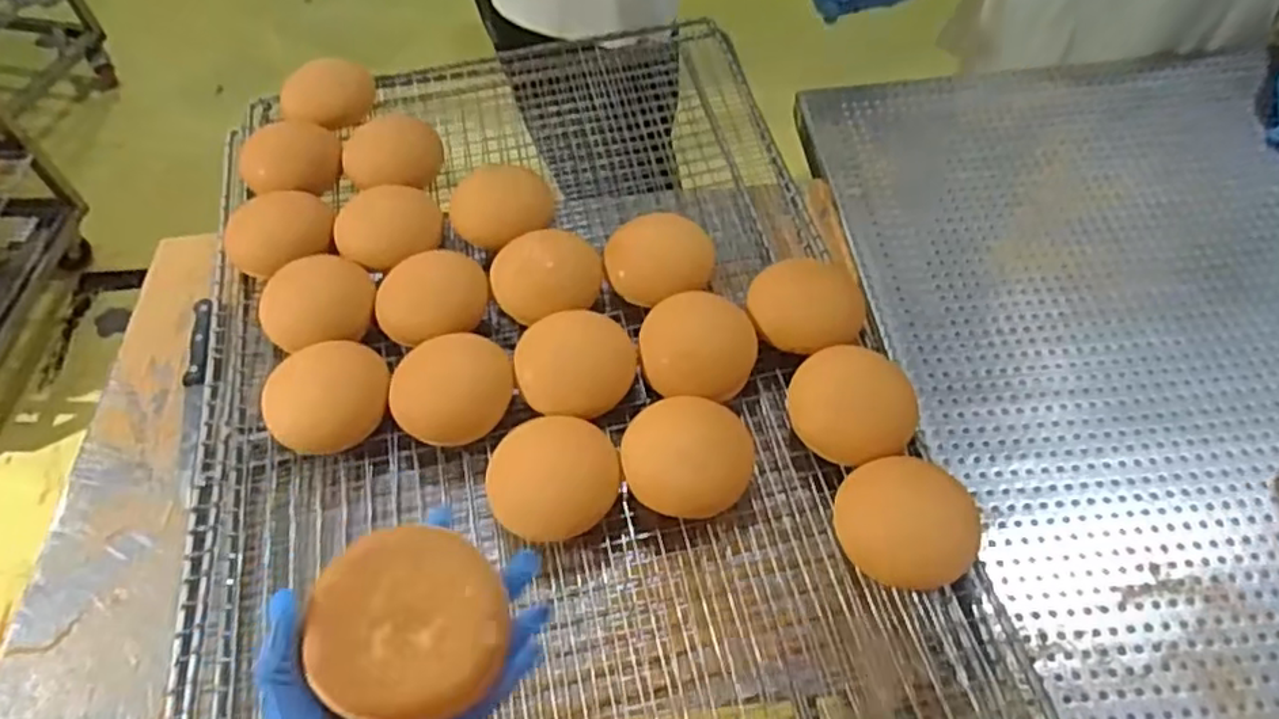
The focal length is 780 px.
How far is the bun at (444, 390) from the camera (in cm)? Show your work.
Endpoints: (389, 389), (515, 389)
Real size ≈ 10.5 cm
Apparent size = 515 - 389 = 126 px
Distance = focal length · real size / apparent size = 780 · 10.5 / 126 = 65.0 cm
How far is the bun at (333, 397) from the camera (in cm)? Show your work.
Endpoints: (260, 397), (387, 397)
Real size ≈ 10.4 cm
Apparent size = 387 - 260 = 127 px
Distance = focal length · real size / apparent size = 780 · 10.4 / 127 = 63.9 cm
